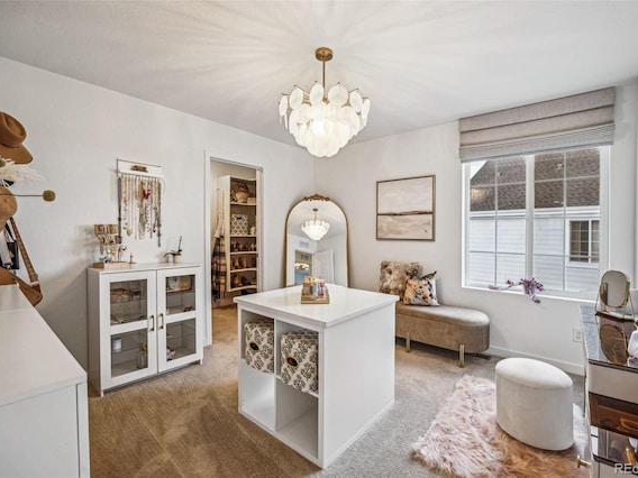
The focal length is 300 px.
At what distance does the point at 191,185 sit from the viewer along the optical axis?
3295mm

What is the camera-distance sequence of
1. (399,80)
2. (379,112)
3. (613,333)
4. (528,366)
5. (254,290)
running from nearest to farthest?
(613,333), (528,366), (399,80), (379,112), (254,290)

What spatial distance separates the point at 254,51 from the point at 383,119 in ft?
5.57

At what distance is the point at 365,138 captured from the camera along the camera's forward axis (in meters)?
3.99

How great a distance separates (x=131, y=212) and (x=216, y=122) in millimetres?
1350

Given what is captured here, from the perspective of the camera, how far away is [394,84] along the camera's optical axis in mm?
2522

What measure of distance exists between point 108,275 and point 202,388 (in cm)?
117

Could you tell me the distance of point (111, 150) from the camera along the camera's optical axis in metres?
2.77

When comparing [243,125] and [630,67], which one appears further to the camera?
[243,125]

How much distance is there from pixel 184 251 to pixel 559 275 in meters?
3.79

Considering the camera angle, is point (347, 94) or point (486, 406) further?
point (486, 406)

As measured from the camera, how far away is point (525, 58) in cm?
210

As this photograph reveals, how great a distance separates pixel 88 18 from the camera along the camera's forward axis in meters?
1.81

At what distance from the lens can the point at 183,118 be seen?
10.5 ft

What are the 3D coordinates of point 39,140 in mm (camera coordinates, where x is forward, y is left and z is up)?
(2419, 2173, 768)

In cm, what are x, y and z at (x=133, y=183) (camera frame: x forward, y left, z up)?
(290, 175, 53)

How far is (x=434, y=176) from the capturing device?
11.5 ft

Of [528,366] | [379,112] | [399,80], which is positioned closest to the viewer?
[528,366]

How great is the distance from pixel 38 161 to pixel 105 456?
2185 millimetres

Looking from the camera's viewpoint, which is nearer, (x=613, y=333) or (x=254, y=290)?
(x=613, y=333)

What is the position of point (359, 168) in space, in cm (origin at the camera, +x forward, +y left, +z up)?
(416, -58, 97)

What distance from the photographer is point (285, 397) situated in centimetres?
196

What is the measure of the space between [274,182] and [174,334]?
2215 millimetres
